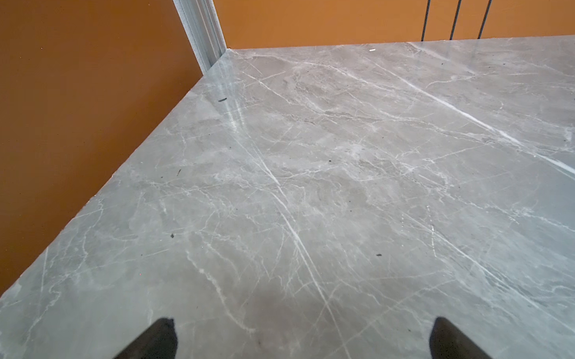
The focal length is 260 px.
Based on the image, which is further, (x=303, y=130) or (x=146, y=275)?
(x=303, y=130)

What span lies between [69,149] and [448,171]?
0.362m

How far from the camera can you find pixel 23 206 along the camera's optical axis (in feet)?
0.818

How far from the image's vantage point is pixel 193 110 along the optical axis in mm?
361

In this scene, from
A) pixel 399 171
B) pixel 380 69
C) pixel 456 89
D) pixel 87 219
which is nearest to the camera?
pixel 399 171

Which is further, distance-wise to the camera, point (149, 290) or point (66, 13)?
point (66, 13)

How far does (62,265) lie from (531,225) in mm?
358

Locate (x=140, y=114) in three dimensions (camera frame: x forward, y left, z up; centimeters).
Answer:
(36.1, 19.1, 8.0)

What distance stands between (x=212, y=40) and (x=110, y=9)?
16.3cm

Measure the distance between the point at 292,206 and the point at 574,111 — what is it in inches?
11.02

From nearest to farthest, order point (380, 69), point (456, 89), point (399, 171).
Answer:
point (399, 171) < point (456, 89) < point (380, 69)

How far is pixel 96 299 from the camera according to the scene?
0.657ft

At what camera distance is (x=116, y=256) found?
0.223m

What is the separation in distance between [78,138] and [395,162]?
0.319 m

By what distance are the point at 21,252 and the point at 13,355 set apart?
96mm

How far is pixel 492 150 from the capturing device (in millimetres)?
222

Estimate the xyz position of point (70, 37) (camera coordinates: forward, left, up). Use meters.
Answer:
(0.278, 0.215, 0.133)

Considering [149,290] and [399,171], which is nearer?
[149,290]

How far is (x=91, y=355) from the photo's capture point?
0.175m

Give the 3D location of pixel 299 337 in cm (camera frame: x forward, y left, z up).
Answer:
(15.7, -0.7, -8.8)

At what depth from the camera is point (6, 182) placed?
239 millimetres

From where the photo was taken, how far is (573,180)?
0.189 m

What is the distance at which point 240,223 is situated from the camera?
0.222 m
